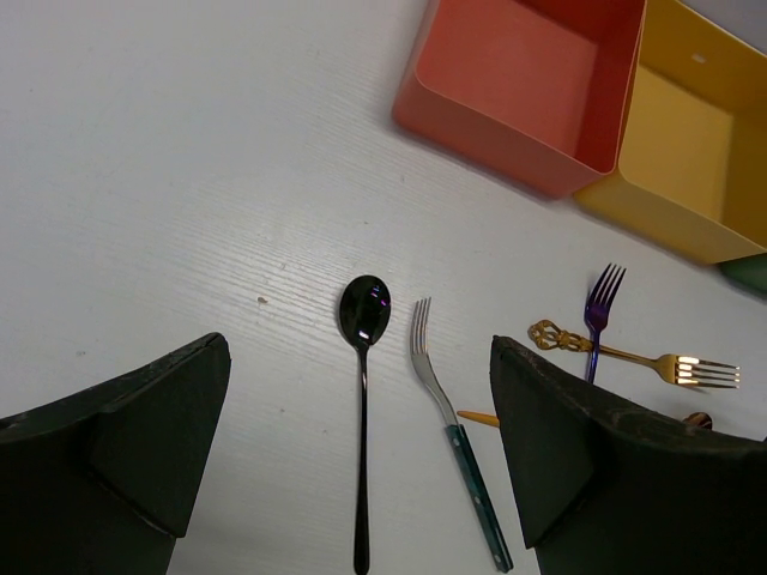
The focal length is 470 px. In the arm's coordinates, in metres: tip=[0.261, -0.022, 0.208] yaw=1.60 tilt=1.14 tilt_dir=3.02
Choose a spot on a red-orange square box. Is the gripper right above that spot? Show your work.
Red-orange square box: at (518, 84)
Spot straight below the gripper: (279, 376)
Error right in the image ≈ 0.206 m
Error up in the image ≈ 0.276 m
Image right, in the arm's axes = (cos(yaw), sin(yaw)) = (cos(1.60), sin(1.60)) = (-0.029, 1.000)
Image up, in the arm's axes = (-sin(yaw), cos(yaw)) = (-1.000, -0.029)
Move = error right × image right + error up × image up = 0.206 × (-0.029, 1.000) + 0.276 × (-1.000, -0.029) = (-0.282, 0.198) m
Goal = tip + move = (0.261, -0.022) + (-0.282, 0.198) = (-0.021, 0.176) m
Length of the move = √((-0.282)² + 0.198²) = 0.345 m
Lined up (within 0.02 m)? 0.345 ≥ 0.02, so no
